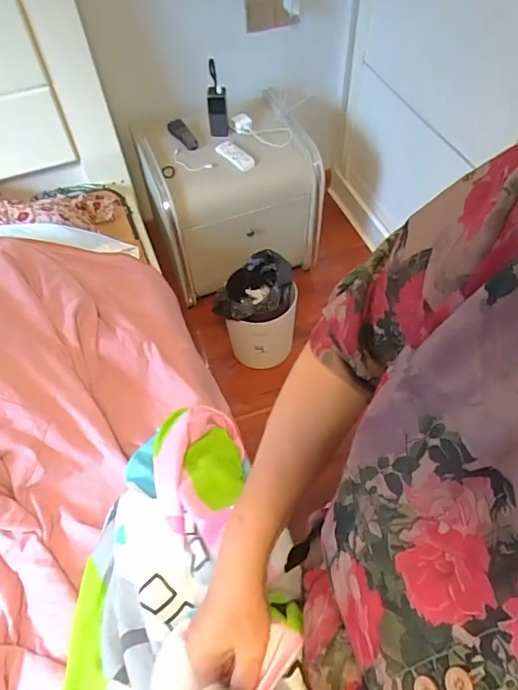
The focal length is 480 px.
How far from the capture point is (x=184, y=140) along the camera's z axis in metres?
1.50

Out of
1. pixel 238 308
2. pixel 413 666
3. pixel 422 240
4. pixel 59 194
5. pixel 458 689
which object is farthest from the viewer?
pixel 59 194

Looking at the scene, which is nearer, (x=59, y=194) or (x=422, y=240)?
(x=422, y=240)

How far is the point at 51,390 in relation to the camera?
890 mm

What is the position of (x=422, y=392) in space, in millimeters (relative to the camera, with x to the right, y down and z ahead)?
(83, 24, 246)

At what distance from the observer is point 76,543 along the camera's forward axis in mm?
828

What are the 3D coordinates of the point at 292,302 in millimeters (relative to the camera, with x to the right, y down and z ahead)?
(94, -117, 1336)

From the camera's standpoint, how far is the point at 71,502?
86.0 centimetres

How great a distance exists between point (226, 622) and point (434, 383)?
26.4 centimetres

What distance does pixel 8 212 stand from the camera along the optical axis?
1.27m

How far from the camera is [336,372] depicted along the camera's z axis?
1.316ft

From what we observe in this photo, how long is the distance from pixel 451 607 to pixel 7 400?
0.81 metres

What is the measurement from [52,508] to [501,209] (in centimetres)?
85.5

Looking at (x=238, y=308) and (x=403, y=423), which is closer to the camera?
(x=403, y=423)

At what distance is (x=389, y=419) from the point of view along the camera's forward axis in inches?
10.19

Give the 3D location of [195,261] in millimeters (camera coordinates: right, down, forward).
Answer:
(-213, -279, 1612)

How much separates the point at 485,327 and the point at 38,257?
1.04m

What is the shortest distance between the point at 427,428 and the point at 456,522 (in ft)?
0.14

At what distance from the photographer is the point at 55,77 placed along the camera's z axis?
4.302 feet

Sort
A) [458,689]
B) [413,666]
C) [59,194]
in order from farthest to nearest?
[59,194] > [413,666] > [458,689]

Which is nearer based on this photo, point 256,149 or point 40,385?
point 40,385

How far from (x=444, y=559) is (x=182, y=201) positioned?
4.488 feet

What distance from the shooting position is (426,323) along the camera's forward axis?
0.28 metres
